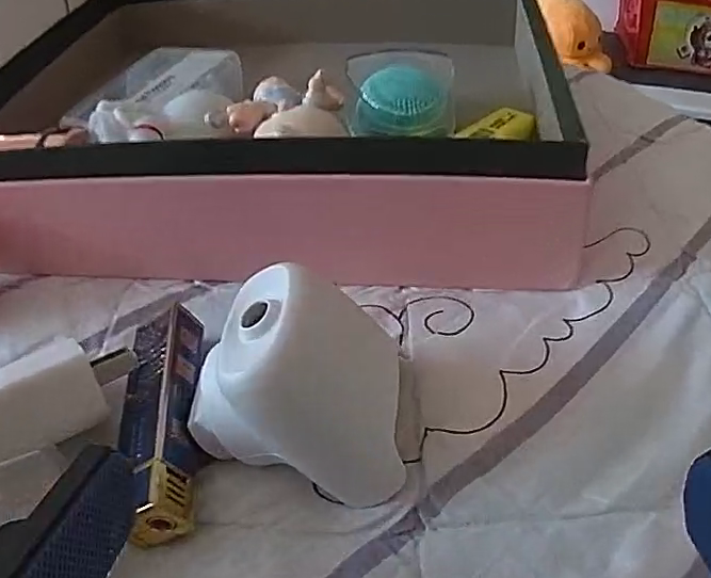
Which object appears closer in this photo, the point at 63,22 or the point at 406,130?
the point at 406,130

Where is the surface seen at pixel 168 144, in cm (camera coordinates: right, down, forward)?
(-6.3, -4.8, 21.1)

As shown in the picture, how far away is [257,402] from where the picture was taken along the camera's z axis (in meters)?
0.15

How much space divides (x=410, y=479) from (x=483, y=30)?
31.2 centimetres

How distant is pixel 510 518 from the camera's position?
0.16 meters

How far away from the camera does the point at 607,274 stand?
0.23m

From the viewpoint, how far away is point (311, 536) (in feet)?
0.54

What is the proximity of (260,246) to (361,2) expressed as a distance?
0.23m

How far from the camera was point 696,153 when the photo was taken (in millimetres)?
287

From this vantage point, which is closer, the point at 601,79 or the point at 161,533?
the point at 161,533

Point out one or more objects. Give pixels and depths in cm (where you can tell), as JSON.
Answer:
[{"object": "teal round brush", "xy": [403, 98], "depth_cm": 28.0}, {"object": "white power adapter", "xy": [25, 407], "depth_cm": 16.8}, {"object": "clear plastic case", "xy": [179, 71]}, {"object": "pink box", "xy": [259, 221], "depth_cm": 22.5}, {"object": "blue printed carton", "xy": [163, 391], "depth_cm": 18.4}]

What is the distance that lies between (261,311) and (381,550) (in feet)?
0.22

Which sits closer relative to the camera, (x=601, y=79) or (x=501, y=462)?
(x=501, y=462)

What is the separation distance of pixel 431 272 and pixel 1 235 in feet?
0.57

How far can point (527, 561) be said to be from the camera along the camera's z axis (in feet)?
0.50

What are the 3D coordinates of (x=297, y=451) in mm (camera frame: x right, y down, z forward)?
(-14, 40, 157)

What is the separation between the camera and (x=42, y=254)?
249mm

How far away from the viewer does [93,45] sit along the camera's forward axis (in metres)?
0.38
